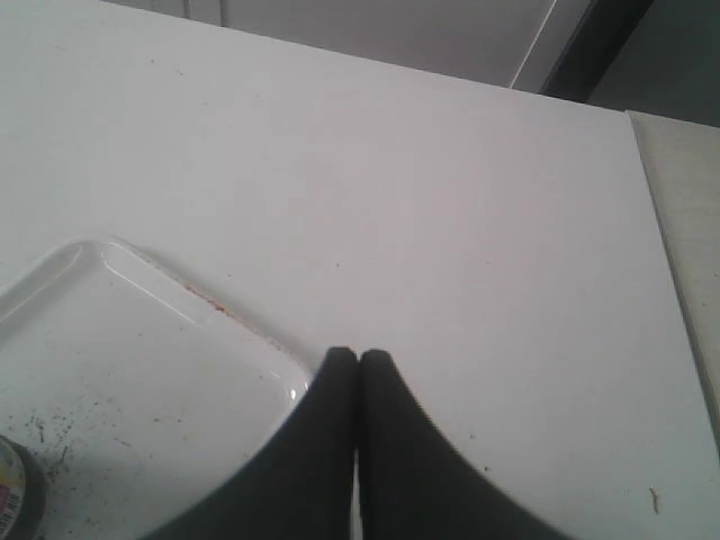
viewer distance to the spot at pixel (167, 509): 28.9 cm
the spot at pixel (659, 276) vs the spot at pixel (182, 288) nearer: the spot at pixel (182, 288)
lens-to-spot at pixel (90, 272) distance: 35.9 cm
